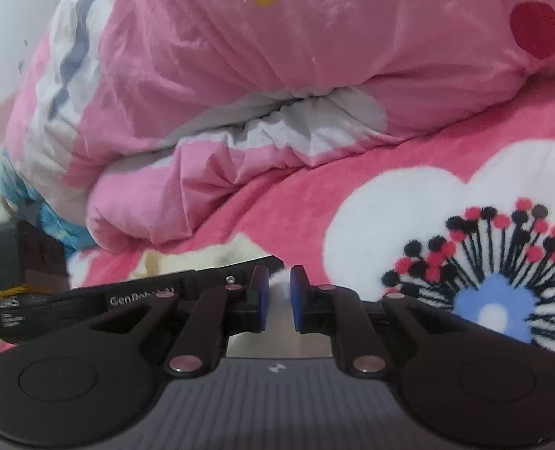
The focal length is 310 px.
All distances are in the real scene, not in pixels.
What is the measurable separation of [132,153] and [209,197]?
0.127 metres

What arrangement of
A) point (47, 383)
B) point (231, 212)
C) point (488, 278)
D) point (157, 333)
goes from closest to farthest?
point (47, 383) < point (157, 333) < point (488, 278) < point (231, 212)

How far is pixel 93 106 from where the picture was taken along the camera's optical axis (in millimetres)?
313

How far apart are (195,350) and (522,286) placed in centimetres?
14.4

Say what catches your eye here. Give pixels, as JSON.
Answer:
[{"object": "pink blanket", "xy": [377, 176]}]

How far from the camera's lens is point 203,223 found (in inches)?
12.72

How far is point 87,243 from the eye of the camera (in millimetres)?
487

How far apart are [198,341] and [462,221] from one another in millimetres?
155

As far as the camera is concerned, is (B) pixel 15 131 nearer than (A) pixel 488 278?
No

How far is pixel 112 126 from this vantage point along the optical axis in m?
0.322

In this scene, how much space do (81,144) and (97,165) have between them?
0.038 m

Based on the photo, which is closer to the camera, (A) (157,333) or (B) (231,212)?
(A) (157,333)

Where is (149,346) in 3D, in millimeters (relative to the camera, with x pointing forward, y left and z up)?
(66, 30, -29)

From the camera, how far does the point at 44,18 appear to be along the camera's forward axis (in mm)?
1039

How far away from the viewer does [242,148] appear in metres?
0.305

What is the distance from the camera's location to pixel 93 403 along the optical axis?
4.3cm

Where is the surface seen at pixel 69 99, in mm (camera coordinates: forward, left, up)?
(316, 272, 159)

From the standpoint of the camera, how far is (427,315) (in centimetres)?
7.5
